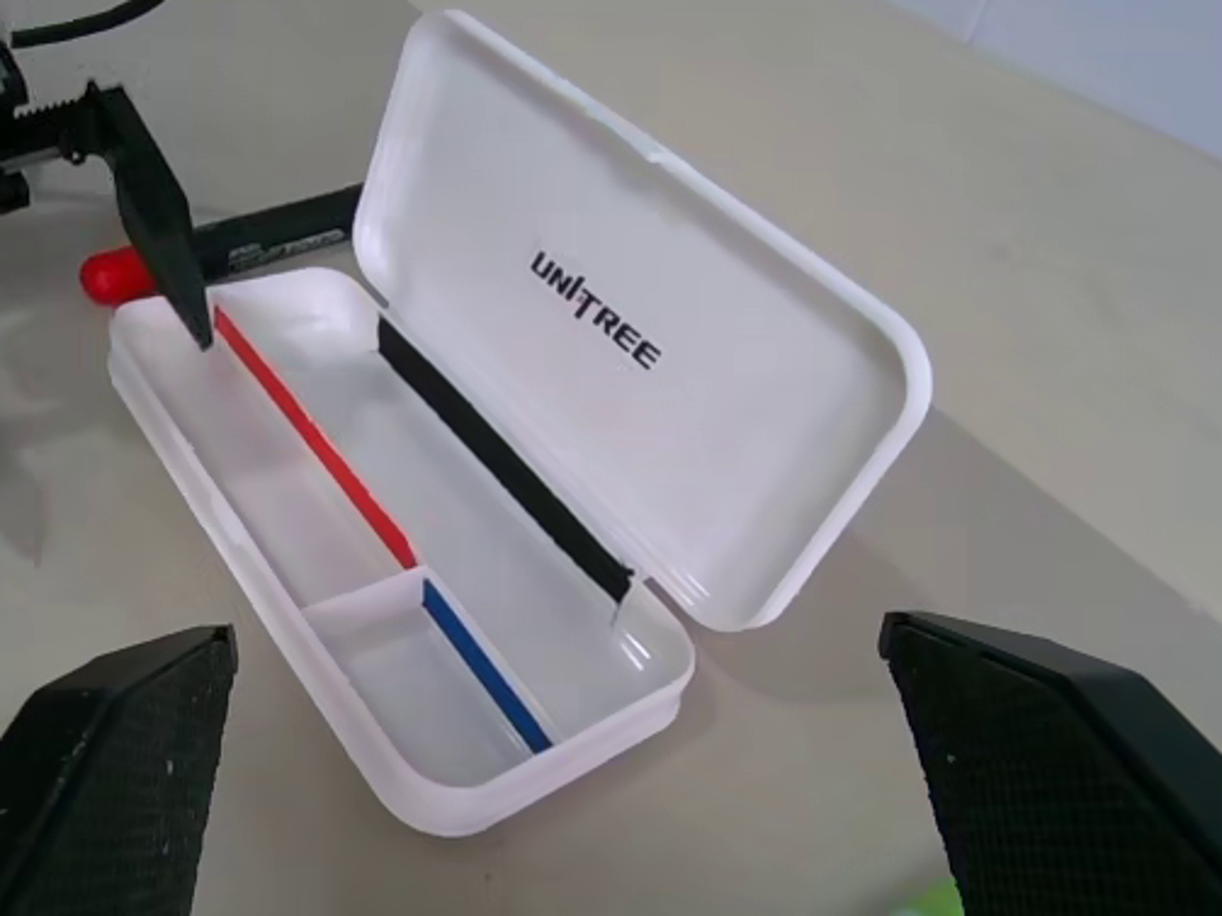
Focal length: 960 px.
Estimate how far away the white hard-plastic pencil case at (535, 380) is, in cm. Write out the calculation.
Real span ≈ 14.3 cm
Edges: (273, 635), (727, 195)
Apparent span = √((727 - 273)² + (635 - 195)²) = 632 px
Depth = focal length × real span / apparent span = 960 × 14.3 / 632 = 21.7 cm
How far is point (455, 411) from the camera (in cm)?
28.3
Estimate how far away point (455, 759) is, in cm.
21.6
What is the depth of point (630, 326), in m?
0.235
